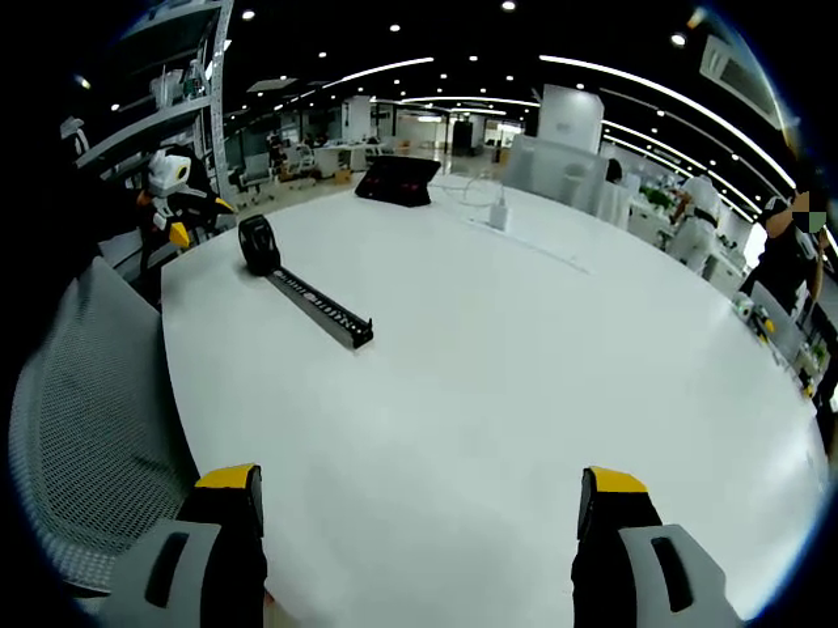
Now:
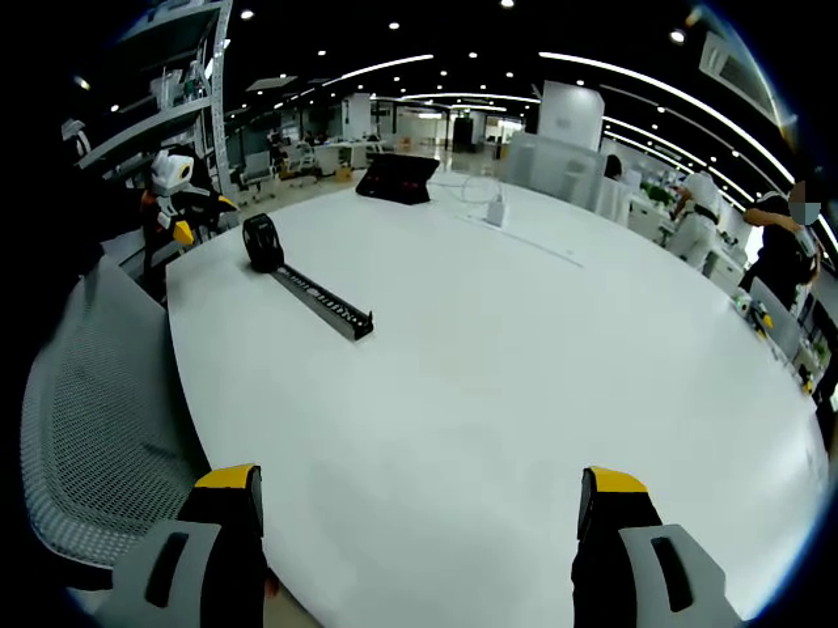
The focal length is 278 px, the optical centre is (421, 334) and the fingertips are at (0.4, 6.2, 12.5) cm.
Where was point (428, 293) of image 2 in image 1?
[429, 299]
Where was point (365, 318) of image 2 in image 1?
[365, 325]
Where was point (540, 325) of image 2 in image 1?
[544, 332]
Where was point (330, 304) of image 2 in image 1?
[328, 309]
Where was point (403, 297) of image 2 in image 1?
[404, 303]
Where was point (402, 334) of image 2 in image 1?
[402, 340]
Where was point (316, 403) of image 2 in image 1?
[313, 413]
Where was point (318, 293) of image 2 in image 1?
[315, 298]
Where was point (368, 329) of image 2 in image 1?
[367, 337]
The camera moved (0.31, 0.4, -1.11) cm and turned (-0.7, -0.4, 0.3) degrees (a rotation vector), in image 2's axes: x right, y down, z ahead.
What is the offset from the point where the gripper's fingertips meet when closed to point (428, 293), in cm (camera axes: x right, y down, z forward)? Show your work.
Same point in image 1: (429, 299)
Lens distortion: small
Without the rotation = (429, 299) rotated by (0.7, 0.4, -0.3) degrees = (431, 295)
Disparity in x = 431 - 428 = 3 px, too small to triangulate
Depth: about 34.0 cm
Right of the camera = (x - centre x) * depth / focal length = (428 - 421) * 34.0 / 278 = 0.9 cm
Down from the camera = (y - centre y) * depth / focal length = (293 - 334) * 34.0 / 278 = -5.0 cm
From the fingertips = (right, down, depth) - fingertips = (0.9, -5.0, 34.0) - (0.4, 6.2, 12.5) = (0.5, -11.2, 21.5) cm
Between the fingers? no
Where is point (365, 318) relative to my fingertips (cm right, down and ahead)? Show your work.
Same point in image 1: (365, 325)
Lens distortion: small
Without the rotation = (365, 325) rotated by (0.7, 0.4, -0.3) degrees = (367, 322)
Disparity in y = 322 - 318 = 4 px, too small to triangulate
Depth: about 27.8 cm
Right of the camera = (x - centre x) * depth / focal length = (365 - 421) * 27.8 / 278 = -5.6 cm
Down from the camera = (y - centre y) * depth / focal length = (318 - 334) * 27.8 / 278 = -1.6 cm
From the fingertips = (right, down, depth) - fingertips = (-5.6, -1.6, 27.8) - (0.4, 6.2, 12.5) = (-6.0, -7.8, 15.3) cm
Between the fingers? no
